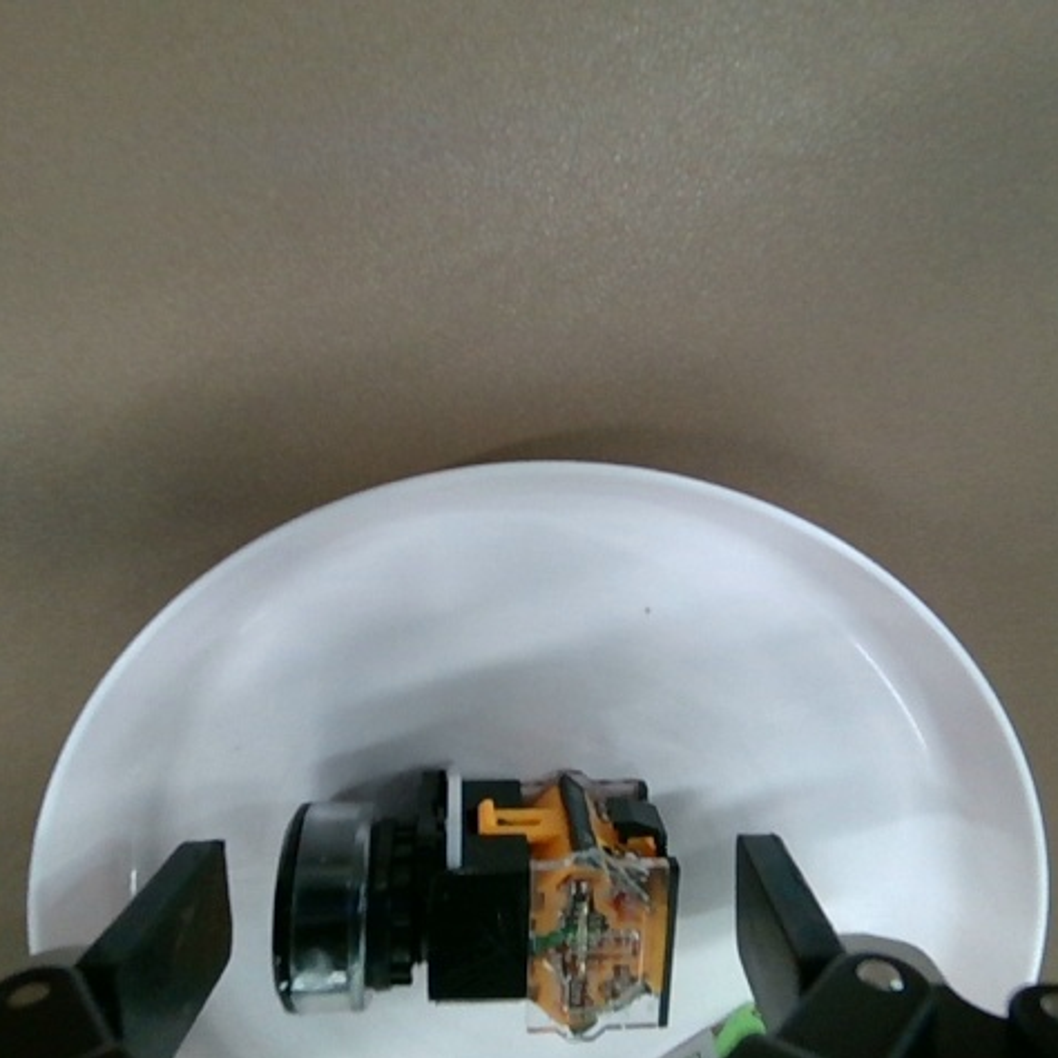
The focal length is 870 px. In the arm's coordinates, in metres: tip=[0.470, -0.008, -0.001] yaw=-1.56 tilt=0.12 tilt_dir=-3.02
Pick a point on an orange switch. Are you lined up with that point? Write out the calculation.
Orange switch: pixel (476, 920)
Where the gripper would land: (481, 853)
Error right in the picture: about 0.000 m
Error up in the picture: about 0.003 m
Picture right, in the arm's axes = (cos(yaw), sin(yaw)) = (cos(-1.56), sin(-1.56)) = (0.011, -1.000)
Picture up, in the arm's axes = (-sin(yaw), cos(yaw)) = (1.000, 0.011)
Move = error right * picture right + error up * picture up = 0.000 * (0.011, -1.000) + 0.003 * (1.000, 0.011) = (0.003, 0.000) m
Target = tip + move = (0.470, -0.008) + (0.003, 0.000) = (0.473, -0.008) m
Distance to move = sqrt(0.003^2 + 0.000^2) = 0.003 m
Lined up (within 0.02 m)? 0.003 < 0.02, so yes
